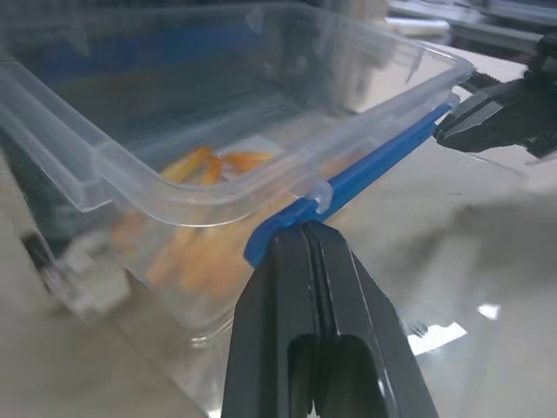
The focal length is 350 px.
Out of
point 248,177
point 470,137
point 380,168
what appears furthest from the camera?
point 470,137

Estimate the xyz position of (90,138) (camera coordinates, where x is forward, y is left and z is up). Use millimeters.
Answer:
(97, 54, 20)

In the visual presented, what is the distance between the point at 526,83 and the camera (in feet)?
0.61

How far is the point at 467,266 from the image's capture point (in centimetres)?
20.5

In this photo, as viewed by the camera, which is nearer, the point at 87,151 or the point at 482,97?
the point at 87,151

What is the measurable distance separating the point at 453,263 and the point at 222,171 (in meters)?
0.15

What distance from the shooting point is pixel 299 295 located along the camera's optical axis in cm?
6.4

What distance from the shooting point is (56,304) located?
0.16 meters

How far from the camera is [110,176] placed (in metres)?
0.09

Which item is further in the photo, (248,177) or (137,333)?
(137,333)

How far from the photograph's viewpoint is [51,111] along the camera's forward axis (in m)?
0.11

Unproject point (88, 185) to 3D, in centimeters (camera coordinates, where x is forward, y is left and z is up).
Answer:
(9.9, 5.5, 0.7)

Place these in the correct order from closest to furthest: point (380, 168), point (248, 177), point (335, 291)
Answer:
point (335, 291) < point (248, 177) < point (380, 168)

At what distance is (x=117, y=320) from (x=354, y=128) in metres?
0.14

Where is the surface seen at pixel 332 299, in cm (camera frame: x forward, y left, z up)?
(6.3, -1.0, -1.6)

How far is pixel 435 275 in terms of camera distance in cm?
19.8

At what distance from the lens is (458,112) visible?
0.20 meters

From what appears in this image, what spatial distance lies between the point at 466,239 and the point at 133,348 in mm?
205

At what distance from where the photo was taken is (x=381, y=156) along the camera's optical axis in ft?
0.44

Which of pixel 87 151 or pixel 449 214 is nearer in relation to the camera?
pixel 87 151

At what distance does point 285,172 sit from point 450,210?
0.19m

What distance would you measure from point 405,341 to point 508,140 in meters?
0.19

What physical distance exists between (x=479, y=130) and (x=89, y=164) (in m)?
0.19
